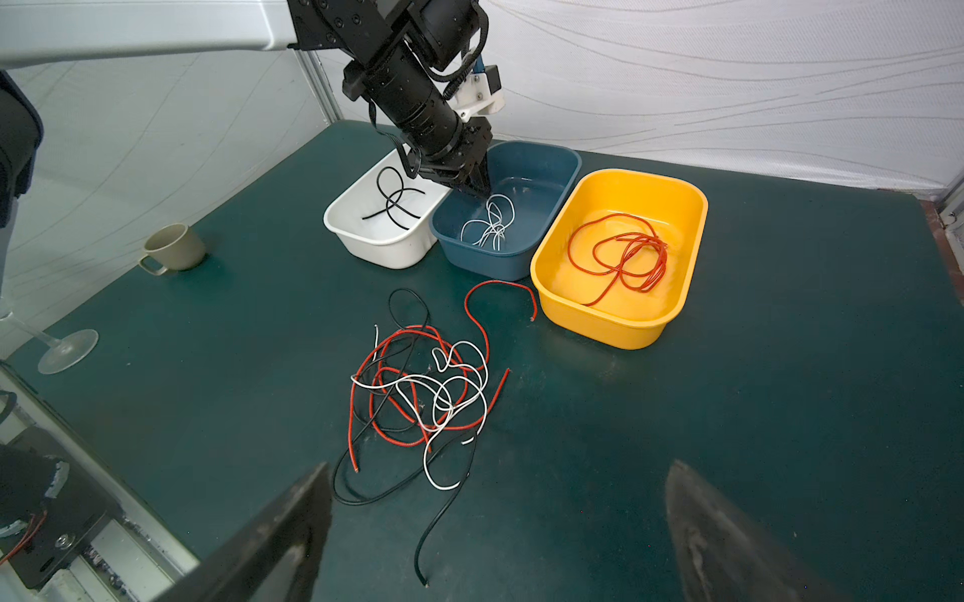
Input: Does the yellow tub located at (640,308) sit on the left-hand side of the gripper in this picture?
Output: nope
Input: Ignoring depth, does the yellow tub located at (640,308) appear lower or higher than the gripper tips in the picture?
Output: higher
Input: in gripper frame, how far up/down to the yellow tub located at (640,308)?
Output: down by 114 mm
